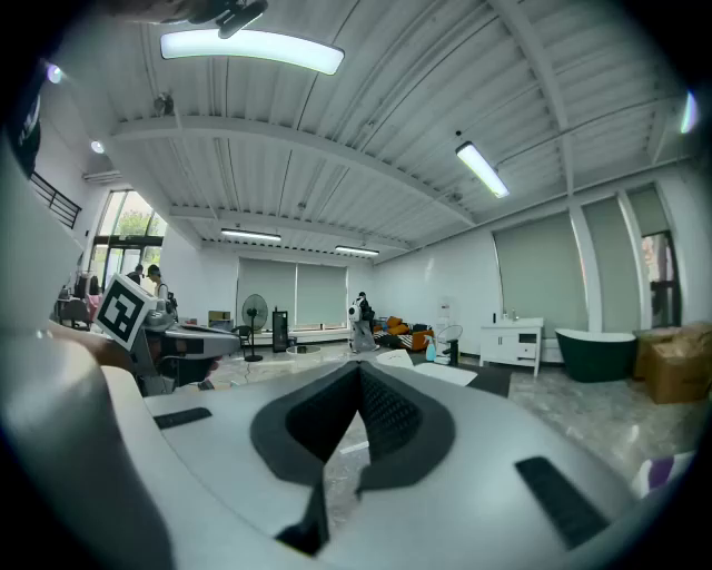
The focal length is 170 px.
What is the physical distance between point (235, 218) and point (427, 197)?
10.712 ft

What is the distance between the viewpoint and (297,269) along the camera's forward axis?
5.117 metres

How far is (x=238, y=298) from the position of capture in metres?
4.204

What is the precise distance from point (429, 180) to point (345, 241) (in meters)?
2.729

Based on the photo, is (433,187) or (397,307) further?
(397,307)

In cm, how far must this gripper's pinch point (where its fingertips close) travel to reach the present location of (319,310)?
539.6

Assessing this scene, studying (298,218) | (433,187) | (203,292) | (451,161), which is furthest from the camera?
(203,292)

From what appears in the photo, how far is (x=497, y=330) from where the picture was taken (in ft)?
7.238

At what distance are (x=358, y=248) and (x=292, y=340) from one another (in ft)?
9.989

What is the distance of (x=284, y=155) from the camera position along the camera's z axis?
1574 millimetres

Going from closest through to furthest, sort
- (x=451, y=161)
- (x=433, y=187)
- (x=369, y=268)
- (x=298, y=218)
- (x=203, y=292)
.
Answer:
(x=451, y=161)
(x=433, y=187)
(x=298, y=218)
(x=203, y=292)
(x=369, y=268)

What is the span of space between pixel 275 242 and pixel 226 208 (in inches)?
73.71

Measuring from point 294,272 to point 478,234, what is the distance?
5011 mm

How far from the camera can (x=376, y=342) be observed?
4.821 m

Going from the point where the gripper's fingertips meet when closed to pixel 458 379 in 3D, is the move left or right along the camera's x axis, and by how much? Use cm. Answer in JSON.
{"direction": "right", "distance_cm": 60.3}

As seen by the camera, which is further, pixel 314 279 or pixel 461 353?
pixel 314 279

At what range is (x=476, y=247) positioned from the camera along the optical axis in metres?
3.063

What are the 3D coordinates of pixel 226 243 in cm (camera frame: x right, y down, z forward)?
(-374.4, -109.6, 399.5)

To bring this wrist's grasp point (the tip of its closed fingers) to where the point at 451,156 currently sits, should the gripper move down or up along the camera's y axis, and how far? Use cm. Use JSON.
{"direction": "up", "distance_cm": 154.7}

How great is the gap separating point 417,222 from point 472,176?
1511 millimetres

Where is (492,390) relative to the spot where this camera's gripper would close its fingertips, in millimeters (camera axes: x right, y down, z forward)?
(666, 481, 507)

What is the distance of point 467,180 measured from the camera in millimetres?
1643

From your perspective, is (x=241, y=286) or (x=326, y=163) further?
(x=241, y=286)

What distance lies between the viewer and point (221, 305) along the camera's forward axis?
3878 millimetres

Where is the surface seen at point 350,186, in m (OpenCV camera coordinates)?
(-0.110, -1.380, 2.242)

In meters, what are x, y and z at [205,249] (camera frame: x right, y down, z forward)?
(-4.320, -0.902, 3.736)

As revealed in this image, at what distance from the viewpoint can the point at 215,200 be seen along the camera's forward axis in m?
2.164
